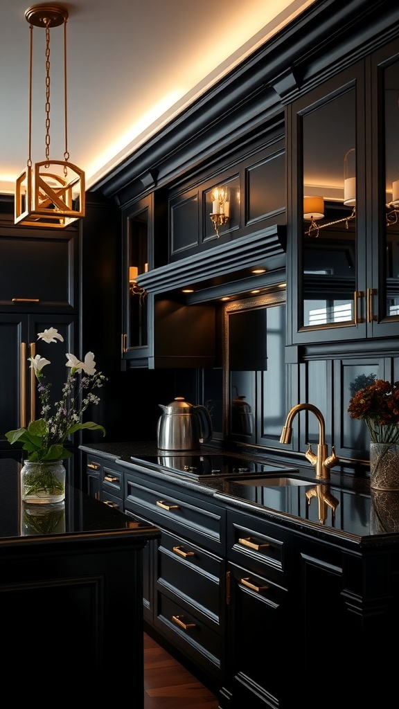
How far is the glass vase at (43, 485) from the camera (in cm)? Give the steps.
Opposite edges: (20, 483), (65, 483)
Real size ≈ 14.1 cm
Apparent size = 65 - 20 = 45 px
Focal length ≈ 740 px
Depth = focal length × real size / apparent size = 740 × 14.1 / 45 = 231.9 cm
